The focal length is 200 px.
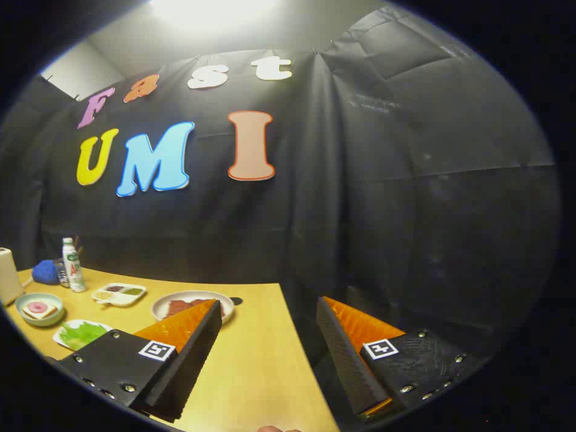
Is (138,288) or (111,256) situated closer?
(138,288)

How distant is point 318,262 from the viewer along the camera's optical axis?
0.572m

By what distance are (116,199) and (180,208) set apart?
29.0 centimetres

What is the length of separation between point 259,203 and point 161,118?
0.540m

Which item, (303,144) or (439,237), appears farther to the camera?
(303,144)

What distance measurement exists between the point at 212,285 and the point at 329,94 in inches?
30.76

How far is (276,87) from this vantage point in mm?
596

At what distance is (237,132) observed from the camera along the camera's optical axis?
57.6 centimetres

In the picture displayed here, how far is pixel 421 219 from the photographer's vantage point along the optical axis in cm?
48.8

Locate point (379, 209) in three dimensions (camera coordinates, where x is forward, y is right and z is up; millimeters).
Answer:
(536, 266, 23)

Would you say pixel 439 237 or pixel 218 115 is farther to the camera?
pixel 218 115

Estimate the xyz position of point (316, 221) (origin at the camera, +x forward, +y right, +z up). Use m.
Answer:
(0.580, 0.085, -0.017)

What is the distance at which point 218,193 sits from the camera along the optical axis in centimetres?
56.1

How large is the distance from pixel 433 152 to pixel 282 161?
52.2cm

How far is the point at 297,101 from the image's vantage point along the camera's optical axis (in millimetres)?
589

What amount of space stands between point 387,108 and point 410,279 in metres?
0.616

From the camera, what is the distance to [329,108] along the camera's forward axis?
0.541 meters

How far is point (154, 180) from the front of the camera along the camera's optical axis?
0.535m

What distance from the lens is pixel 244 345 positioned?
0.258 metres

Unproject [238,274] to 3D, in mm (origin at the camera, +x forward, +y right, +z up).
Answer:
(560, -147, -199)

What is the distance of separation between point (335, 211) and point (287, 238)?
6.68 inches
